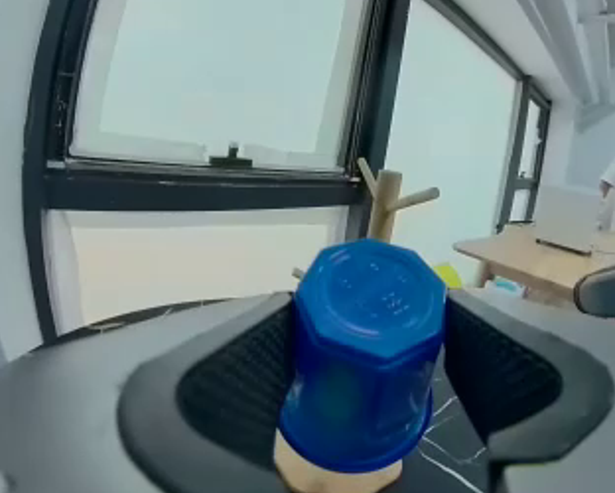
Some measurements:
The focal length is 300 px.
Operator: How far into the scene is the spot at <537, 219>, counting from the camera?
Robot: approximately 1.08m
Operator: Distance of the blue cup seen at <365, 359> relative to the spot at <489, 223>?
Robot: approximately 2.41m
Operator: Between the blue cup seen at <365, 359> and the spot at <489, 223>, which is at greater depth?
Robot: the spot at <489, 223>
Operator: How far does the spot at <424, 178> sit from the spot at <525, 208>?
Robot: approximately 2.03m
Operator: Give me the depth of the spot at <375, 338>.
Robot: approximately 0.10m
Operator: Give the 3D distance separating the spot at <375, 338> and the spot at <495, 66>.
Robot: approximately 2.10m
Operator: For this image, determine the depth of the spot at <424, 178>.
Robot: approximately 1.31m
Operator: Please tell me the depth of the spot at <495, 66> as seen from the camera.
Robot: approximately 1.41m
